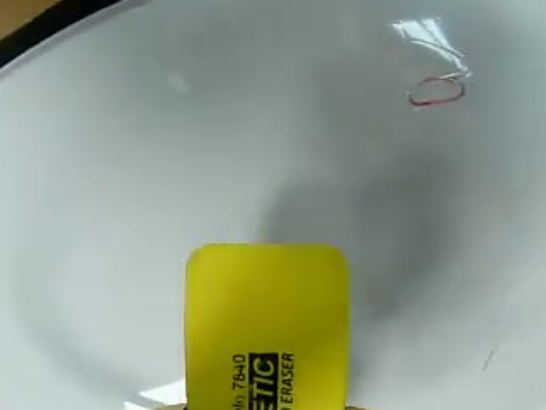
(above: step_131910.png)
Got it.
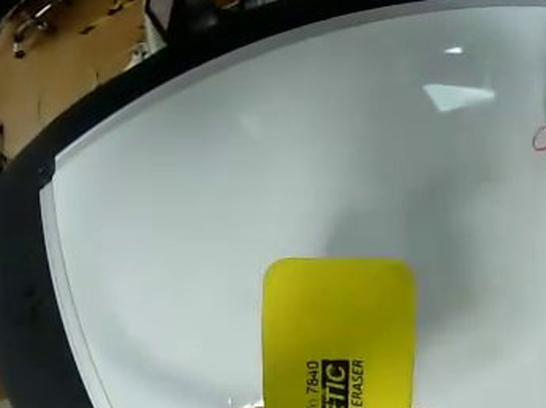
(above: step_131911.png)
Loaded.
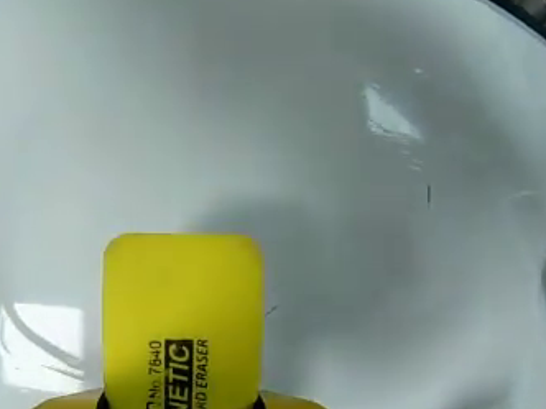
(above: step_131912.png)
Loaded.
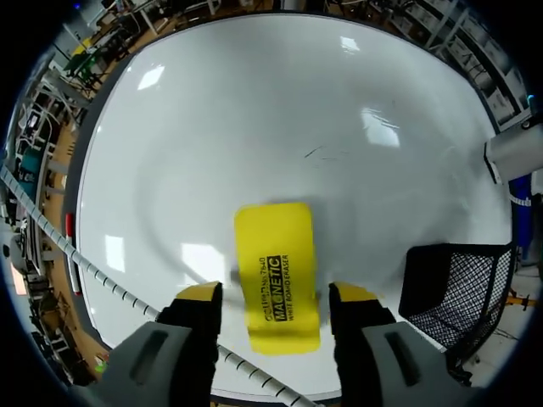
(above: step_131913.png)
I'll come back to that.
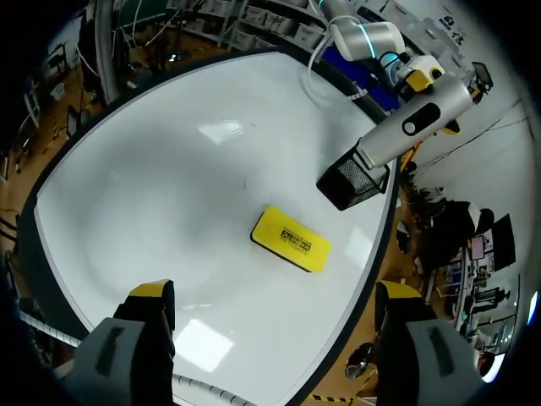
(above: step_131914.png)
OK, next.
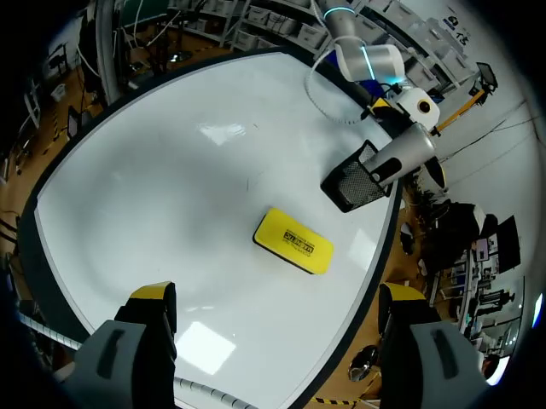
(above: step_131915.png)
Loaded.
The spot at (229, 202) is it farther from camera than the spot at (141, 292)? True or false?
True.
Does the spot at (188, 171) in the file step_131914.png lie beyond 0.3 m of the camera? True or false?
False.
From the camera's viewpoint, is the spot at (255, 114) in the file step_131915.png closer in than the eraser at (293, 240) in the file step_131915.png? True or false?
False.
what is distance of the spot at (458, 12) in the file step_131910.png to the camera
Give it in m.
The depth is 0.219 m.
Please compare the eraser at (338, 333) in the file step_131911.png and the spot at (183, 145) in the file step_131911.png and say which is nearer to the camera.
That's the eraser at (338, 333) in the file step_131911.png.
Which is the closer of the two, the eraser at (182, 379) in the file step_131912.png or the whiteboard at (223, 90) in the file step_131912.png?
The eraser, I think.
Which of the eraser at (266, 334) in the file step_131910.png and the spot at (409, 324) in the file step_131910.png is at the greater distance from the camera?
The spot at (409, 324) in the file step_131910.png, it's more distant.
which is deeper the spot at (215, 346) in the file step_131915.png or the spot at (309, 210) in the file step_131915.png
The spot at (309, 210) in the file step_131915.png, it's more distant.
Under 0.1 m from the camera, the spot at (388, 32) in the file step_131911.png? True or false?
False.
